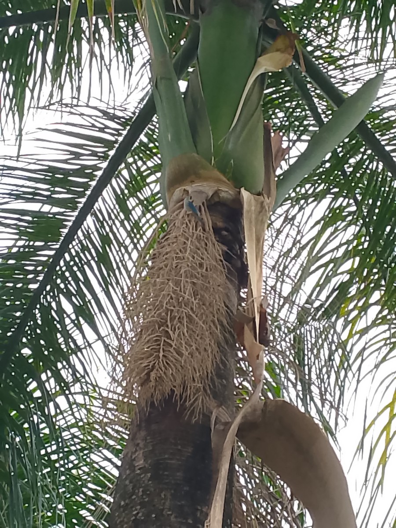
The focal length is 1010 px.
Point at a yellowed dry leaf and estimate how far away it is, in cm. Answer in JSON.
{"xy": [255, 242], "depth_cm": 491.1}
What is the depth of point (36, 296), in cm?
689.2
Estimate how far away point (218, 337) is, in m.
4.63
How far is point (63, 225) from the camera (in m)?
7.06
